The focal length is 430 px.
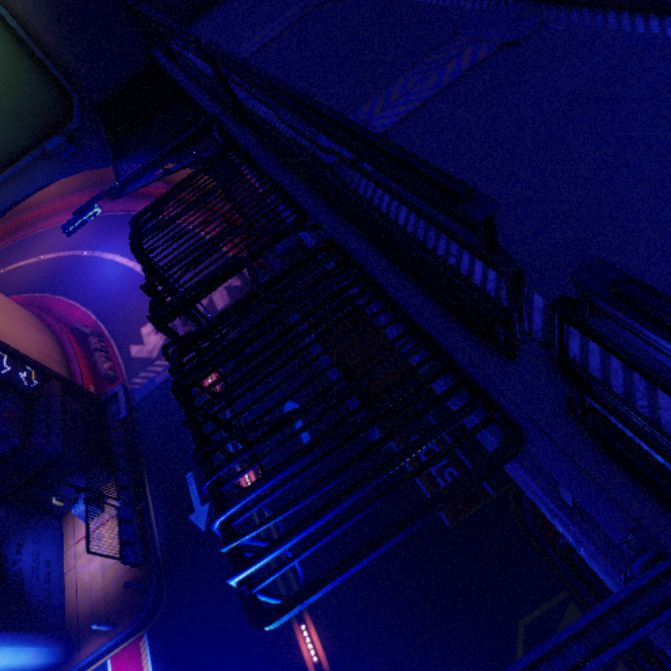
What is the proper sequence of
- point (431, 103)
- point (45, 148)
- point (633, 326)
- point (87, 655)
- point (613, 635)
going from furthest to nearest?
point (87, 655) → point (45, 148) → point (431, 103) → point (613, 635) → point (633, 326)

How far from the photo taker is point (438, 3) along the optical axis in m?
6.26

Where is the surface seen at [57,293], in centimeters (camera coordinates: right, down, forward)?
(-2305, -350, 3453)

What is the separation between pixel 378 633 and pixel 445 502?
44.5ft

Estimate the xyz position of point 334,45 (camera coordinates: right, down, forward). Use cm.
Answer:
(-4, -468, 693)

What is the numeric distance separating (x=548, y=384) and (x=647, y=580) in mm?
1010

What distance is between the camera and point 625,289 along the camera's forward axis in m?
1.42

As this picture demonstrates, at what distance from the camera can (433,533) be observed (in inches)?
576

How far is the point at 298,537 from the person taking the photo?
300 cm

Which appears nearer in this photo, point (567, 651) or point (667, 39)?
point (567, 651)

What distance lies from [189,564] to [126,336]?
51.4 feet

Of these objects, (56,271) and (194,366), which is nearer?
(194,366)

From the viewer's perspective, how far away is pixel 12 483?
56.2 ft

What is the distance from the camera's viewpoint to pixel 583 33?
180 inches

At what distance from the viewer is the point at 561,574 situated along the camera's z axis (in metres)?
12.9

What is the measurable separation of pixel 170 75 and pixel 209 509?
52.2 ft

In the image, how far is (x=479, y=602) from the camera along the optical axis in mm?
13184

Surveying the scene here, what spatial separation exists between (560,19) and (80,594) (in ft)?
78.0

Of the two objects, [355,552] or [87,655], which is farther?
[87,655]

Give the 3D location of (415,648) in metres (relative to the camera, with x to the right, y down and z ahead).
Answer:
(2.32, 9.24, 13.12)

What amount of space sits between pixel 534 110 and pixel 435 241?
1.73m

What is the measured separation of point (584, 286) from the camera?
4.94 feet

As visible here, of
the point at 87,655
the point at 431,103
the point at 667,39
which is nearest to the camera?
the point at 667,39
